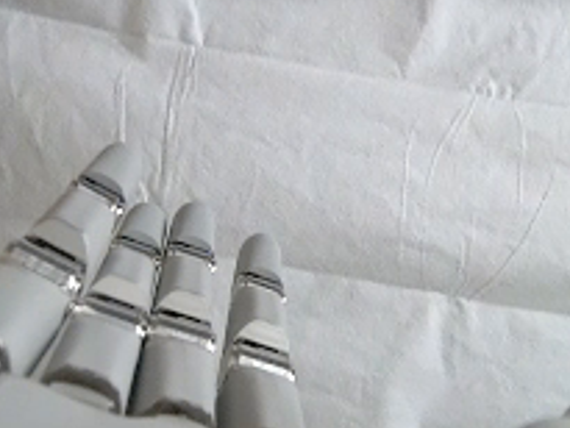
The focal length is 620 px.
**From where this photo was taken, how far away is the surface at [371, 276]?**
About 60.3 cm.

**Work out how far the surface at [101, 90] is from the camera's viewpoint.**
57.1 cm or so.

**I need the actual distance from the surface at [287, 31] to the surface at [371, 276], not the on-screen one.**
Straight line: 23.2 cm.

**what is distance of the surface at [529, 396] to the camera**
Looks like 63.2 cm.

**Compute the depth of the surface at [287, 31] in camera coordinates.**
60.9 cm from the camera.

